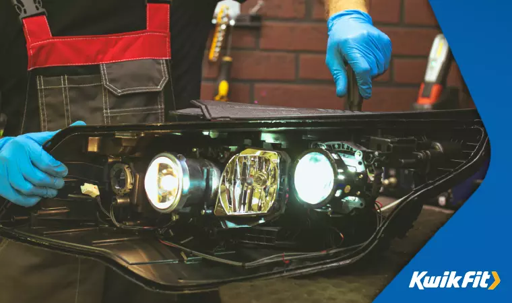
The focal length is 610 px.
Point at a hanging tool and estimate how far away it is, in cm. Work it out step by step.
Position in the image: (435, 75)
Opposite edges: (426, 109), (444, 36)
Size in the image = √((444 − 426)² + (109 − 36)²) = 75 px
True size ≈ 16.0 cm
Depth = focal length × true size ÷ size in the image = 610 × 16.0 ÷ 75 = 130.1 cm
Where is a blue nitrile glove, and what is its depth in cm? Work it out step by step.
Position in the image: (356, 50)
Opposite edges: (349, 10), (364, 98)
Size in the image = √((364 − 349)² + (98 − 10)²) = 89 px
True size ≈ 14.6 cm
Depth = focal length × true size ÷ size in the image = 610 × 14.6 ÷ 89 = 100.1 cm
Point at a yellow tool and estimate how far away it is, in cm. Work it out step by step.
Position in the image: (225, 70)
Opposite edges: (220, 100), (232, 19)
Size in the image = √((232 − 220)² + (100 − 19)²) = 82 px
True size ≈ 19.9 cm
Depth = focal length × true size ÷ size in the image = 610 × 19.9 ÷ 82 = 148.0 cm
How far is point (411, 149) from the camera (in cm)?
71.7
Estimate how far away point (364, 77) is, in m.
0.978
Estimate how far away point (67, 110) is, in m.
1.079
